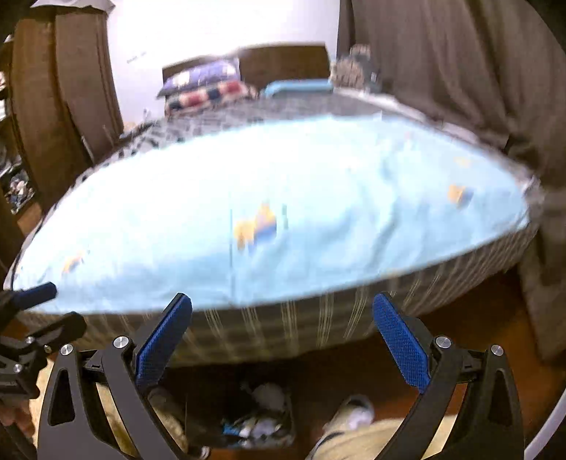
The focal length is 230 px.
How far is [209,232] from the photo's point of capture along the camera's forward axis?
235 mm

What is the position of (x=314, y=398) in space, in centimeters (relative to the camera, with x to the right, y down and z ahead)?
(8.4, 43.2, 45.4)

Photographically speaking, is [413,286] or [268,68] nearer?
[413,286]

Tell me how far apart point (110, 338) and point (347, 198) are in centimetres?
36.9

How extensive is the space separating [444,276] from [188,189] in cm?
40.3

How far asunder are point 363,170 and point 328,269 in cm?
15.9

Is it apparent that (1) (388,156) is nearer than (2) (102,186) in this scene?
Yes

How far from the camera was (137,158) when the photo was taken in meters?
0.571

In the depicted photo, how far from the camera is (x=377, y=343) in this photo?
561 millimetres

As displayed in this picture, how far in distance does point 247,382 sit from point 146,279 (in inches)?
17.41

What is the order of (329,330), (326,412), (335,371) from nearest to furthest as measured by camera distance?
(329,330) → (326,412) → (335,371)

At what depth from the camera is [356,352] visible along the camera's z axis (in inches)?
21.56

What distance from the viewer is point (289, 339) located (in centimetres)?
25.2

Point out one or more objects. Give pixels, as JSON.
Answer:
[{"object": "wardrobe", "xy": [62, 84]}]

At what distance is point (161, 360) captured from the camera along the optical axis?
2.80 inches

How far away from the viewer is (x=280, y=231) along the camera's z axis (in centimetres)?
22.9

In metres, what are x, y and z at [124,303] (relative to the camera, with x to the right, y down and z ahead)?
(-0.183, 0.084, 0.203)

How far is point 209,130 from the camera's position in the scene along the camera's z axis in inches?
28.23
